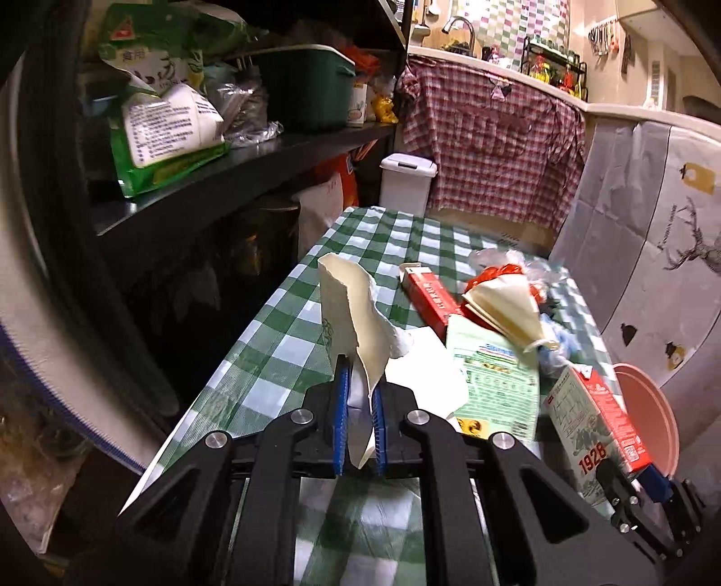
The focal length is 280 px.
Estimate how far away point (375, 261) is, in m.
0.40
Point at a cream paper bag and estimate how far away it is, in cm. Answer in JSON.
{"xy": [356, 330], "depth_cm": 11.4}
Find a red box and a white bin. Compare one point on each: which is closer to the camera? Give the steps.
Red box: pixel (426, 291), depth ≈ 31.3 cm
White bin: pixel (406, 173), depth ≈ 87.9 cm
Comparison: 31.3 < 87.9
Closer to the camera: red box
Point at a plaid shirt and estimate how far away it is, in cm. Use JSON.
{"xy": [504, 145], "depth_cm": 90.2}
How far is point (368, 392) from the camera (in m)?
0.10
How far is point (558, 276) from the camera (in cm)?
44.0
